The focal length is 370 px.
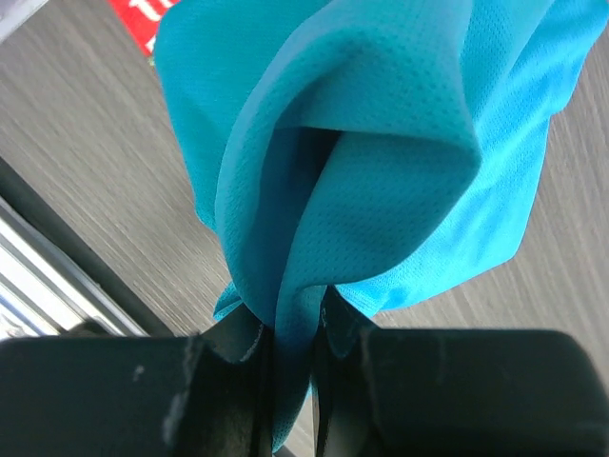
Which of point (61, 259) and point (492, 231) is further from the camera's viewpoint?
point (61, 259)

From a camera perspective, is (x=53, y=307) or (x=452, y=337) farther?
(x=53, y=307)

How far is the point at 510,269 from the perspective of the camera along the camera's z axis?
290mm

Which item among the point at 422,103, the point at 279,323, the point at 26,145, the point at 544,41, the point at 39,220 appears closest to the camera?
the point at 422,103

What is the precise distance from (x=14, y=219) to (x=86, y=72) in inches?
5.45

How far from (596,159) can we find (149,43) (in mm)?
290

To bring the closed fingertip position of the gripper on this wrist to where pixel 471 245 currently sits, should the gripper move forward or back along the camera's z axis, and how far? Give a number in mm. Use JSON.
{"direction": "forward", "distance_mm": 48}

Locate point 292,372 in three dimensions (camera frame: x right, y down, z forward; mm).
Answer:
(-3, 37, 96)

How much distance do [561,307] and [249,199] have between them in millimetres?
324

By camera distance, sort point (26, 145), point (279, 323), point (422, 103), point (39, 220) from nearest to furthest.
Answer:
point (422, 103)
point (279, 323)
point (26, 145)
point (39, 220)

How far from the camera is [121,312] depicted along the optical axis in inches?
13.13

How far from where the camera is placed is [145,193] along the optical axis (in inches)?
10.52

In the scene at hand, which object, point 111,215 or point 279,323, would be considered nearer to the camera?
point 279,323

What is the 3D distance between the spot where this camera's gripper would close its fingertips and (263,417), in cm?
7.8

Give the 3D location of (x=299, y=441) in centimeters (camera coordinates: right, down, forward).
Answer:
(-0.6, 21.9, 38.6)

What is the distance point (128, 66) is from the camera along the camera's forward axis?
23.0 cm

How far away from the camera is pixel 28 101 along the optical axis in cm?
24.0

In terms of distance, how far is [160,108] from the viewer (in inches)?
9.46

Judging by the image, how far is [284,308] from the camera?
87mm

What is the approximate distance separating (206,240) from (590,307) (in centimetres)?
31.6

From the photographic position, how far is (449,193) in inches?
2.97

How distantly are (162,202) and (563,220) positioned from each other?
0.963 ft

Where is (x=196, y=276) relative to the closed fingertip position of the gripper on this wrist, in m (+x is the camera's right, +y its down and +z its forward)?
(-0.083, 0.018, 0.148)

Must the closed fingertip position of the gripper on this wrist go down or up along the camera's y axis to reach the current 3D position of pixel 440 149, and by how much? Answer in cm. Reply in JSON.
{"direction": "up", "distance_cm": 3.4}

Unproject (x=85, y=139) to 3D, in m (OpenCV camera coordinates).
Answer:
(-0.149, -0.062, 0.250)

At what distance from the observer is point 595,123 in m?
0.241

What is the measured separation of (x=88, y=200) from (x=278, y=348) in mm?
239
